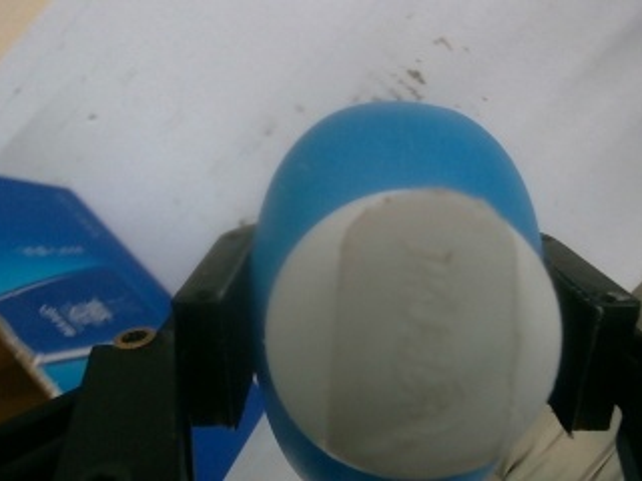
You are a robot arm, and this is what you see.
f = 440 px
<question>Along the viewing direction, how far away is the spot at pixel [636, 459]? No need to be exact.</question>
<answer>The camera is 7 centimetres from the spot at pixel [636, 459].</answer>
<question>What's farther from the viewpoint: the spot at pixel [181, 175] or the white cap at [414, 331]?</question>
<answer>The spot at pixel [181, 175] sits farther back.</answer>
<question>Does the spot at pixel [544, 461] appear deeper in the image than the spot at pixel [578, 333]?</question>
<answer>Yep</answer>
